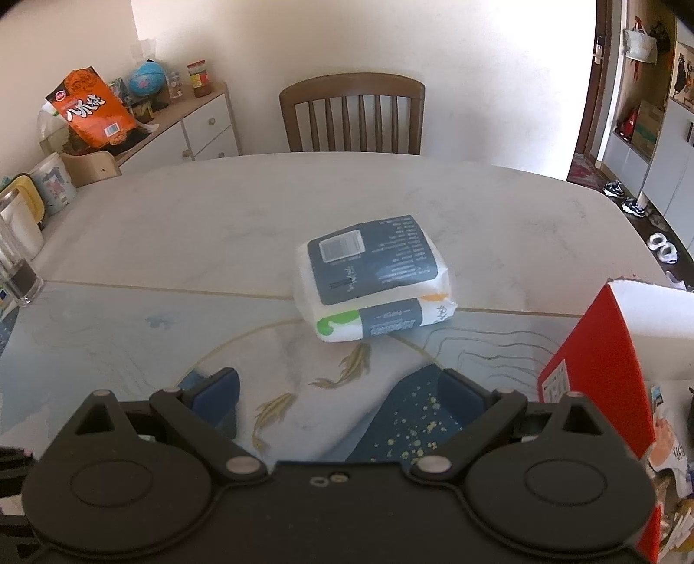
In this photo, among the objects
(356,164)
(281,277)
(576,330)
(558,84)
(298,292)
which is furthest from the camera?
(558,84)

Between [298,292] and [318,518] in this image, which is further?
[298,292]

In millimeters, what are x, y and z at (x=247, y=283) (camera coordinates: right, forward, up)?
(-89, 306, 13)

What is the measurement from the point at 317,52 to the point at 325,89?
157mm

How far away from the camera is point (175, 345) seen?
262 mm

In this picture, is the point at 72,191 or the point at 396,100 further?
the point at 396,100

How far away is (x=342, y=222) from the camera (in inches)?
14.05

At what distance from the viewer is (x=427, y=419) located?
20.5cm

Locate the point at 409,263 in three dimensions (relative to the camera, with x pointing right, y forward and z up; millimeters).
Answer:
(53, 240, 25)

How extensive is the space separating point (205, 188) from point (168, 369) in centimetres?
31.5

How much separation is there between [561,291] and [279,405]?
281 mm

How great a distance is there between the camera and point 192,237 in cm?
36.7

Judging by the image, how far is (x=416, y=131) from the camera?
0.939m

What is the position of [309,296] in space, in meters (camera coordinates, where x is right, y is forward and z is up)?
(-0.023, 0.244, 0.000)

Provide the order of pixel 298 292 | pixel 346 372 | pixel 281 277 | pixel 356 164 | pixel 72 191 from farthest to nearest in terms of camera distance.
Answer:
pixel 72 191
pixel 356 164
pixel 281 277
pixel 298 292
pixel 346 372

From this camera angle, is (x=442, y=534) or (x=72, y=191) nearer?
(x=442, y=534)

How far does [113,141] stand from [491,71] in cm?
111.1

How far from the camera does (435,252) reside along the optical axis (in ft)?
0.799

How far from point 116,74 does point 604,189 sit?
2988mm

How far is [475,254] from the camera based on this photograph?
308 mm

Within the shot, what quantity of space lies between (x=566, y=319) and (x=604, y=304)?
0.131 meters

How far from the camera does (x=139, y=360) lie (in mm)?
252

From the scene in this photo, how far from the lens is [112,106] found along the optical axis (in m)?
0.493
